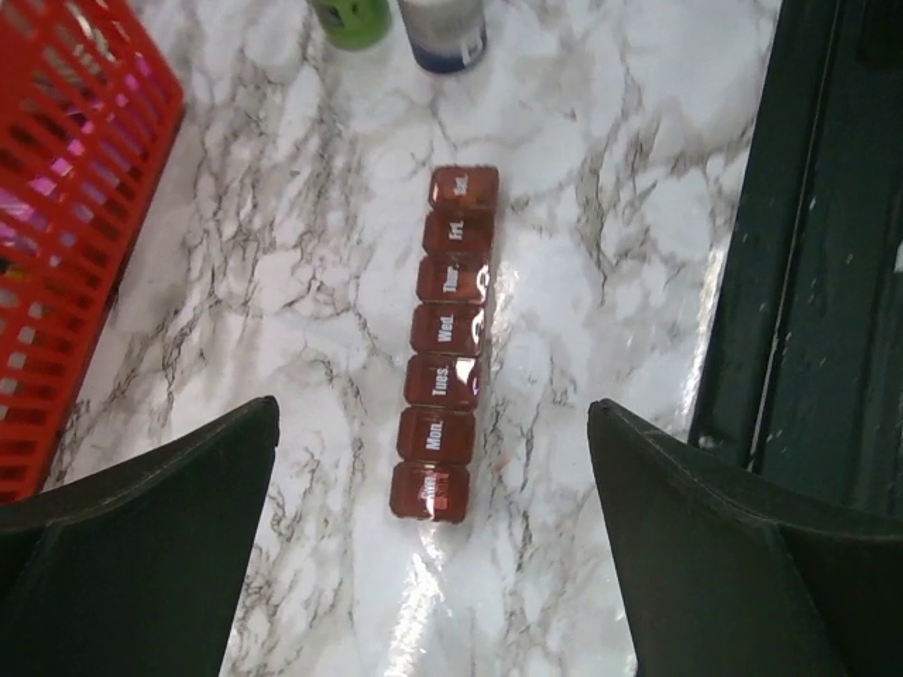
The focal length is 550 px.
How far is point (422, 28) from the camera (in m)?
0.328
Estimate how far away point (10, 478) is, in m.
0.309
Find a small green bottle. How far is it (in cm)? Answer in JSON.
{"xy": [356, 24], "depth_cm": 36.4}
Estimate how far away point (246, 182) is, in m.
0.370
